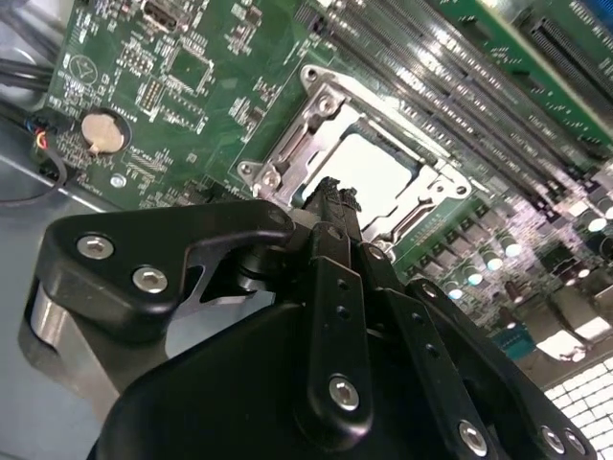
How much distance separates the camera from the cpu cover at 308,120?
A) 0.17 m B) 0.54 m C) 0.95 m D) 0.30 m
A)
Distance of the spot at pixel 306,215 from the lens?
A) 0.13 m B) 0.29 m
A)
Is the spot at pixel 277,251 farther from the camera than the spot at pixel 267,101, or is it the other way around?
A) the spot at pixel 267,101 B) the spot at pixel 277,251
A)
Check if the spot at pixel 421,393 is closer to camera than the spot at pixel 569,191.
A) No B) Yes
B)
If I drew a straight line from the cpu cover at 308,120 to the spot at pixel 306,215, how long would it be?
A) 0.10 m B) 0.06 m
B)
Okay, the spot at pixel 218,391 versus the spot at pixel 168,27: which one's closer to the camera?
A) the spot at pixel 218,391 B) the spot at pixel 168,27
A)
